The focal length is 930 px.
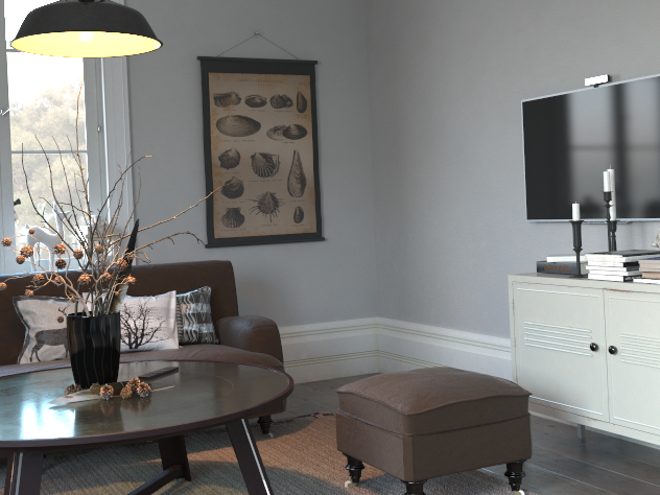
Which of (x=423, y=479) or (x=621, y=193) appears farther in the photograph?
(x=621, y=193)

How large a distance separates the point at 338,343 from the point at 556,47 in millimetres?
2397

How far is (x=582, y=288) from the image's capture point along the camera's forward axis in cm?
360

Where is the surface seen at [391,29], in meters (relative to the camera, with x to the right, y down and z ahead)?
(0.38, -1.36, 5.72)

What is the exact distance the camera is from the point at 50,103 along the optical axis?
16.9ft

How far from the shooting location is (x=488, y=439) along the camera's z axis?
3.26 metres

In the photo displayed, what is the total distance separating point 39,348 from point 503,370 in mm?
2322

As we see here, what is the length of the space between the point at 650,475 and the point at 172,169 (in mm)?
3124

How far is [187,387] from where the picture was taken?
318cm

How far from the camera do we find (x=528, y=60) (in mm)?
4579

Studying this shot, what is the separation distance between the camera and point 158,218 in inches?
212

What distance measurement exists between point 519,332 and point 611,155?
0.89m

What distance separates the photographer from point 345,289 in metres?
5.96

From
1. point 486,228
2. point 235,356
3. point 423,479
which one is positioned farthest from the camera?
point 486,228

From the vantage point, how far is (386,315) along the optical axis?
5.97m

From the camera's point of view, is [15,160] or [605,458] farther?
[15,160]

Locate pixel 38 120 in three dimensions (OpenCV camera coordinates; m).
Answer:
(-1.62, -0.70, 5.11)

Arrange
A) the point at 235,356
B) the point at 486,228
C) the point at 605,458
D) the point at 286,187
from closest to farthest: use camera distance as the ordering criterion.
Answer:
the point at 605,458
the point at 235,356
the point at 486,228
the point at 286,187

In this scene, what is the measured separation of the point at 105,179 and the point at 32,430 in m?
2.82

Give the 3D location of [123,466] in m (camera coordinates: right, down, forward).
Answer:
(-0.88, 0.93, 3.99)

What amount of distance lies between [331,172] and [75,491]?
284cm

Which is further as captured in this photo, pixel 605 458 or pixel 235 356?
pixel 235 356

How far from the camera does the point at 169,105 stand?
5.40 metres
